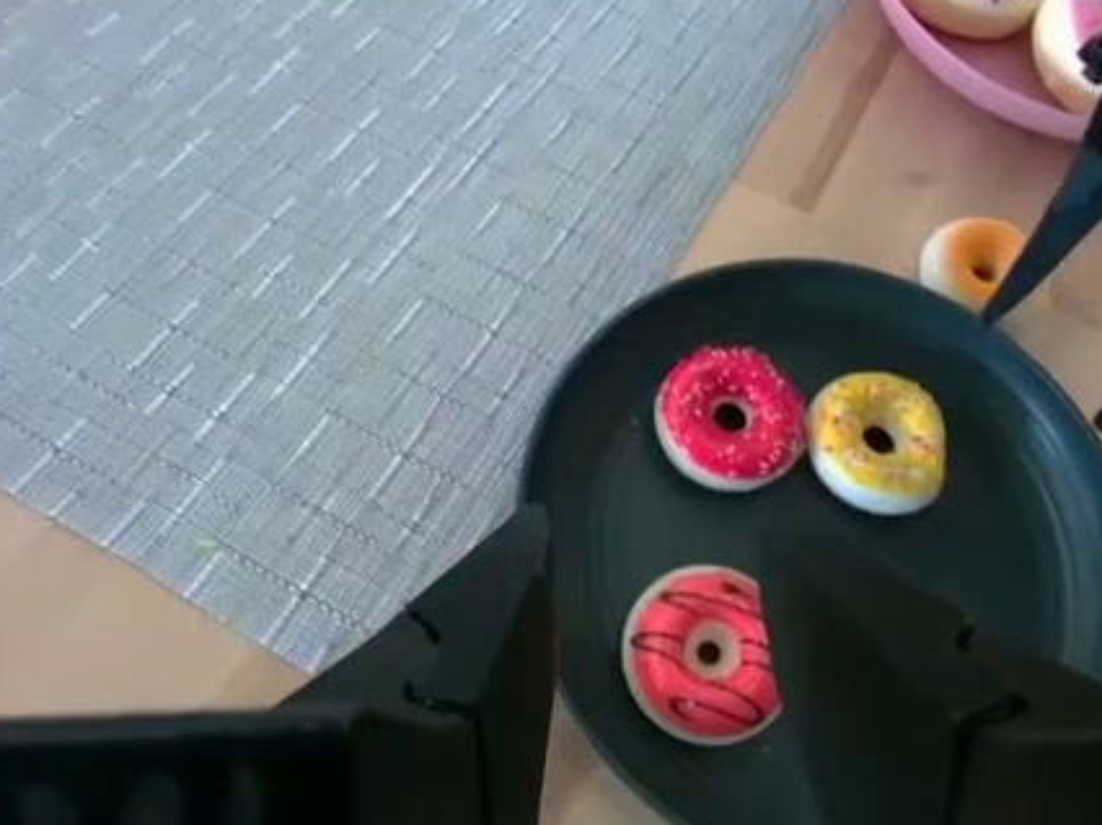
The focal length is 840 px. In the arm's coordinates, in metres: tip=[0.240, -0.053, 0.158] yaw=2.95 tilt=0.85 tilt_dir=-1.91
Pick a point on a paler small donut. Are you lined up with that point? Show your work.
Paler small donut: pixel (694, 634)
Where the gripper would land if lowered vertically: (540, 717)
Offset right in the image ≈ 0.046 m
Offset up in the image ≈ 0.022 m
Image right, in the arm's axes = (cos(yaw), sin(yaw)) = (cos(2.95), sin(2.95)) = (-0.982, 0.190)
Image up, in the arm's axes = (-sin(yaw), cos(yaw)) = (-0.190, -0.982)
Move = offset right * image right + offset up * image up = 0.046 * (-0.982, 0.190) + 0.022 * (-0.190, -0.982) = (-0.049, -0.013) m
Target = tip + move = (0.240, -0.053) + (-0.049, -0.013) = (0.191, -0.066) m
Length of the move = sqrt((-0.049)^2 + (-0.013)^2) = 0.051 m
Lined up (within 0.02 m)? 0.051 >= 0.02, so no
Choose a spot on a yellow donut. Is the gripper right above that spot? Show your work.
Yellow donut: pixel (878, 420)
Where the gripper would land if lowered vertically: (540, 717)
Offset right in the image ≈ 0.114 m
Offset up in the image ≈ 0.099 m
Image right, in the arm's axes = (cos(yaw), sin(yaw)) = (cos(2.95), sin(2.95)) = (-0.982, 0.190)
Image up, in the arm's axes = (-sin(yaw), cos(yaw)) = (-0.190, -0.982)
Move = offset right * image right + offset up * image up = 0.114 * (-0.982, 0.190) + 0.099 * (-0.190, -0.982) = (-0.131, -0.076) m
Target = tip + move = (0.240, -0.053) + (-0.131, -0.076) = (0.109, -0.129) m
Length of the move = sqrt((-0.131)^2 + (-0.076)^2) = 0.151 m
Lined up (within 0.02 m)? 0.151 >= 0.02, so no
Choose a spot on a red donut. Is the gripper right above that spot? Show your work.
Red donut: pixel (728, 402)
Where the gripper would land if lowered vertically: (540, 717)
Offset right in the image ≈ 0.063 m
Offset up in the image ≈ 0.107 m
Image right, in the arm's axes = (cos(yaw), sin(yaw)) = (cos(2.95), sin(2.95)) = (-0.982, 0.190)
Image up, in the arm's axes = (-sin(yaw), cos(yaw)) = (-0.190, -0.982)
Move = offset right * image right + offset up * image up = 0.063 * (-0.982, 0.190) + 0.107 * (-0.190, -0.982) = (-0.082, -0.093) m
Target = tip + move = (0.240, -0.053) + (-0.082, -0.093) = (0.158, -0.146) m
Length of the move = sqrt((-0.082)^2 + (-0.093)^2) = 0.124 m
Lined up (within 0.02 m)? 0.124 >= 0.02, so no
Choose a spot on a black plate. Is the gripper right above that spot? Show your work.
Black plate: pixel (1028, 539)
Where the gripper would land if lowered vertically: (540, 717)
Offset right in the image ≈ 0.169 m
Offset up in the image ≈ 0.060 m
Image right, in the arm's axes = (cos(yaw), sin(yaw)) = (cos(2.95), sin(2.95)) = (-0.982, 0.190)
Image up, in the arm's axes = (-sin(yaw), cos(yaw)) = (-0.190, -0.982)
Move = offset right * image right + offset up * image up = 0.169 * (-0.982, 0.190) + 0.060 * (-0.190, -0.982) = (-0.177, -0.027) m
Target = tip + move = (0.240, -0.053) + (-0.177, -0.027) = (0.063, -0.080) m
Length of the move = sqrt((-0.177)^2 + (-0.027)^2) = 0.179 m
Lined up (within 0.02 m)? 0.179 >= 0.02, so no
